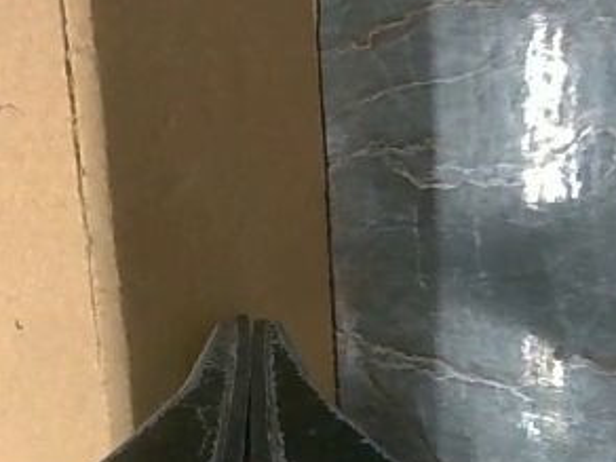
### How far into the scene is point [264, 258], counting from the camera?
16.3 cm.

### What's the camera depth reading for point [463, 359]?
16.7 cm.

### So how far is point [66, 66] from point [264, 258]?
5.5 cm.

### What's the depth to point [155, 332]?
14.2 cm.

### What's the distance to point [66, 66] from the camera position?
13.0 cm.

